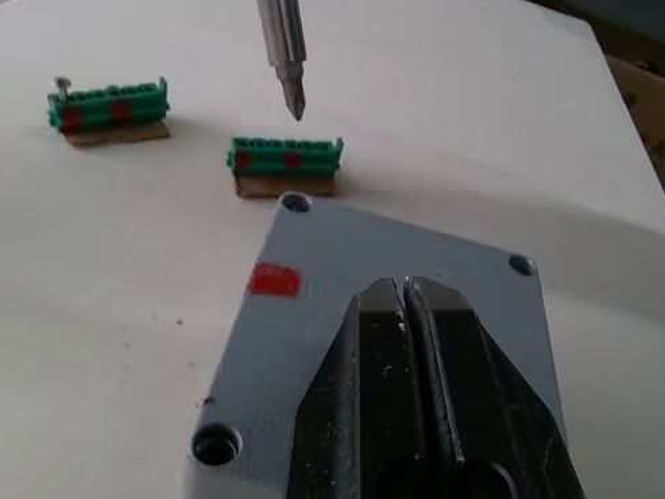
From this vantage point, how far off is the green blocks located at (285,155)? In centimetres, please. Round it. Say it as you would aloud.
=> Twenty-two centimetres
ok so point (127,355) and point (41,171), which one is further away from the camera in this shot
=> Point (41,171)
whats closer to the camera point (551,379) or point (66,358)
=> Point (551,379)
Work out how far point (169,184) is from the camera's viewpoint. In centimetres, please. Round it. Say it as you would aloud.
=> Twenty-two centimetres
